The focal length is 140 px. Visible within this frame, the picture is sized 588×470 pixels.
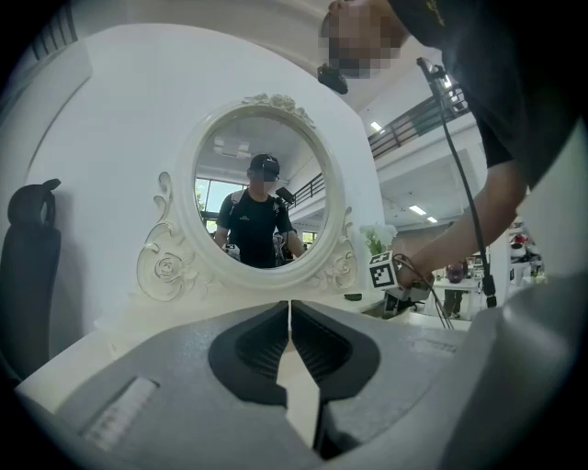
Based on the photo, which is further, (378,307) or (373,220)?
(373,220)

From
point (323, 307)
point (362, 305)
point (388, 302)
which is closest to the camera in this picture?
point (323, 307)

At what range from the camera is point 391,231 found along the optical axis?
445 mm

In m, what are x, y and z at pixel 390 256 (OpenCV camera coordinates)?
(0.236, 0.056, 0.294)

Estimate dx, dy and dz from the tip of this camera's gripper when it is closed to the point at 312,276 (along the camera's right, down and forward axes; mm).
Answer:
(53, 79, 301)

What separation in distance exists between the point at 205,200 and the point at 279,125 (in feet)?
1.365

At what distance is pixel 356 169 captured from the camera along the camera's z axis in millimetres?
634

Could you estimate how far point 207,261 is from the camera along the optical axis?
0.282m

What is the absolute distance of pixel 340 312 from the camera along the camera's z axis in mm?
84

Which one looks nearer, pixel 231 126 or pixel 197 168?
pixel 197 168

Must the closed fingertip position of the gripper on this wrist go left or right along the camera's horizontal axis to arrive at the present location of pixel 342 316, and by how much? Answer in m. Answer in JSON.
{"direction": "right", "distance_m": 0.024}

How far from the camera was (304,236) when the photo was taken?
1.506 feet

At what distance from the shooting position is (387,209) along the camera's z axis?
156.60 inches

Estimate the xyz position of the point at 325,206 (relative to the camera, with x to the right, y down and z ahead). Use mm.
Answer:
(124, -105, 511)

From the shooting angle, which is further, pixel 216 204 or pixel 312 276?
pixel 312 276

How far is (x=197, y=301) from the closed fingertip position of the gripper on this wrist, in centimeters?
29.6

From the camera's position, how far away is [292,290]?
1.220ft

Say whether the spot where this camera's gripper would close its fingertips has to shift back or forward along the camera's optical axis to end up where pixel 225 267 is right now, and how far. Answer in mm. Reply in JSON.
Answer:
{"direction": "forward", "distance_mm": 189}

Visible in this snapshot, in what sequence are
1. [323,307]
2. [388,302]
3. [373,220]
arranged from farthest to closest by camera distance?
[373,220] > [388,302] > [323,307]

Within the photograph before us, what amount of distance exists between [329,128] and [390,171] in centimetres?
253.2

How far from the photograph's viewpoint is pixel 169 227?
0.252m

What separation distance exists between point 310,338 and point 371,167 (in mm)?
944

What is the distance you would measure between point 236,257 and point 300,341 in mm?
309

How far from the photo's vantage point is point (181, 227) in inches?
10.37

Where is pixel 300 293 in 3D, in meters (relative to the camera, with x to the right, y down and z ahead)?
(0.024, 0.175, 0.386)

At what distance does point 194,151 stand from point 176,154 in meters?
0.048

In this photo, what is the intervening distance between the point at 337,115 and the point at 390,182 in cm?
255.0
